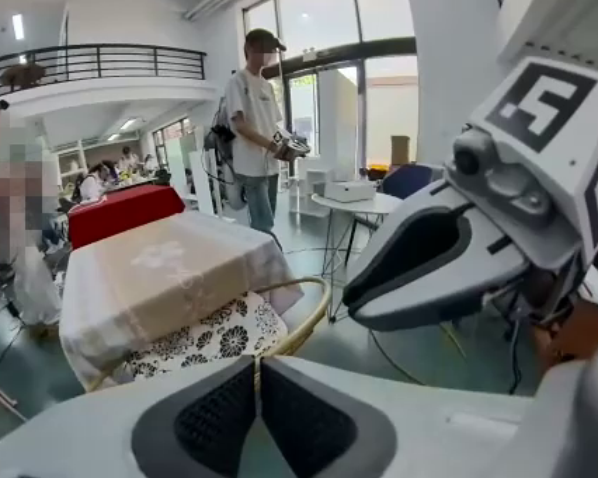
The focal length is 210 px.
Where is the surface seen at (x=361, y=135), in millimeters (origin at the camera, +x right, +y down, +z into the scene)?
(1145, -1844, 3632)

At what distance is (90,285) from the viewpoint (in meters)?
0.393

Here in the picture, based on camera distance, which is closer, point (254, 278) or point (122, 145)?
point (254, 278)

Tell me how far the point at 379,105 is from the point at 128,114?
504.3 cm

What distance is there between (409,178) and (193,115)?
17.098 feet

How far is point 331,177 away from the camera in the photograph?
9.321ft

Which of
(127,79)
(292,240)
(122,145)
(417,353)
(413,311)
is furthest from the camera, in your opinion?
(122,145)

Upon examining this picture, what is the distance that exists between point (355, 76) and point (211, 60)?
10.828 ft

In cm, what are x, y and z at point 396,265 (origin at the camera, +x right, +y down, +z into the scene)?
(7.4, 1.9, 15.6)

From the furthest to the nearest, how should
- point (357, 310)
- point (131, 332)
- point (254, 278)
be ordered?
point (254, 278) → point (131, 332) → point (357, 310)

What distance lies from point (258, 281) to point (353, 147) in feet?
10.815

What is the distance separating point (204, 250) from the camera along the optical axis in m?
0.585

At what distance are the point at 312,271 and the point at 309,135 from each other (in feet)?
10.837

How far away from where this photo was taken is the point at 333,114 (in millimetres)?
2607

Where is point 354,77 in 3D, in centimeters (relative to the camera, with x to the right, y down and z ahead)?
(105.1, -280.7, 327.8)

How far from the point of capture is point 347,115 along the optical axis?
2.905m

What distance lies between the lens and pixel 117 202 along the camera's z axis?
997 millimetres

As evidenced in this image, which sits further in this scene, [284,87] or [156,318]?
[284,87]

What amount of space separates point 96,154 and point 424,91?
6.774 meters

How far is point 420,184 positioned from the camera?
58.41 inches

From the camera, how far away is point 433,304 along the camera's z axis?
102mm

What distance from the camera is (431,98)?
266.0 centimetres

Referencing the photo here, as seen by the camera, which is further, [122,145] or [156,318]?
[122,145]
